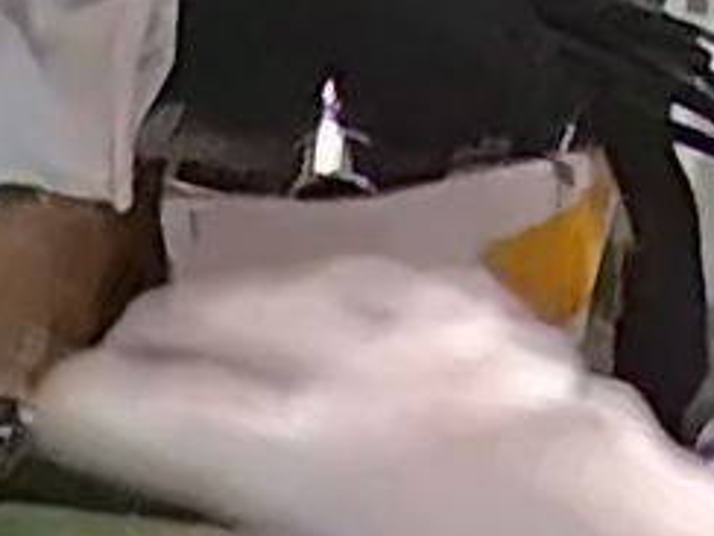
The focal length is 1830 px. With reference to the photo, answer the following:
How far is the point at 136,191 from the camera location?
0.506 m

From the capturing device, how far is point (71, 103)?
0.508 meters

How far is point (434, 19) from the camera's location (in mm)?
517

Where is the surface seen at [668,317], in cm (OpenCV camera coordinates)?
(10.0, 1.6, 58.6)

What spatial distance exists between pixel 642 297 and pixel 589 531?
0.234 meters

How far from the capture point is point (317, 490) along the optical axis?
0.369 m

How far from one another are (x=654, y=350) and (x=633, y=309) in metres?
0.019

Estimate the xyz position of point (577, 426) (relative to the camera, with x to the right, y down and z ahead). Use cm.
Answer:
(4.4, 3.2, 36.9)

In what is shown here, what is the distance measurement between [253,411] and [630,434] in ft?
0.255

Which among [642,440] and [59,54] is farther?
[59,54]

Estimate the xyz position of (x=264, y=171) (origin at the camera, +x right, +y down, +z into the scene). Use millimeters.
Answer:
(-26, -28, 522)

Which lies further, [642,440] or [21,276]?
[21,276]

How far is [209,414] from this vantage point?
383 mm

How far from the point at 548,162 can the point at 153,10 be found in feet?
0.391

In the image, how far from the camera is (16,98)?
0.512 metres

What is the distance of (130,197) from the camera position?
0.502 meters

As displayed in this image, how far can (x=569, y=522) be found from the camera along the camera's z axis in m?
0.357

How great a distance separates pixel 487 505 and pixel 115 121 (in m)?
0.193

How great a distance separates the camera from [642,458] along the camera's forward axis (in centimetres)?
36.8

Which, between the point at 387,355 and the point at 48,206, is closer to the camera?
the point at 387,355

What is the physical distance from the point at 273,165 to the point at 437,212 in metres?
0.054
